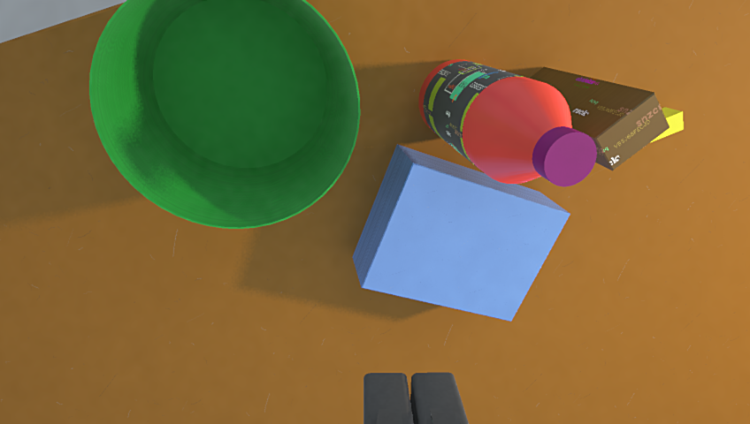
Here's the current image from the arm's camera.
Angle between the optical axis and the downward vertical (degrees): 26
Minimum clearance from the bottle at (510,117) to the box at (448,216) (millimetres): 20
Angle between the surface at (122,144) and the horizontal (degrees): 87
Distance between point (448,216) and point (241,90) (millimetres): 197
